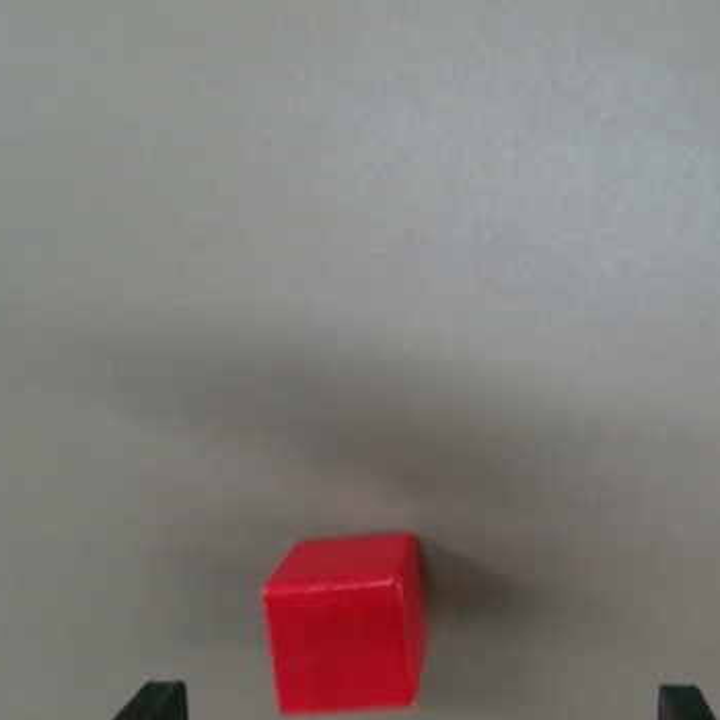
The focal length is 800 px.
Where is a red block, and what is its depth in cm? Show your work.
Pixel: (342, 624)
Opposite edges: (339, 538), (351, 712)
Apparent size = √((351 - 339)² + (712 - 538)²) = 174 px
True size ≈ 6.4 cm
Depth = focal length · true size / apparent size = 800 · 6.4 / 174 = 29.4 cm
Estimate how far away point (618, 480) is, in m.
0.314
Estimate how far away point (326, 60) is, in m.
0.291
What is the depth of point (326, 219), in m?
0.300
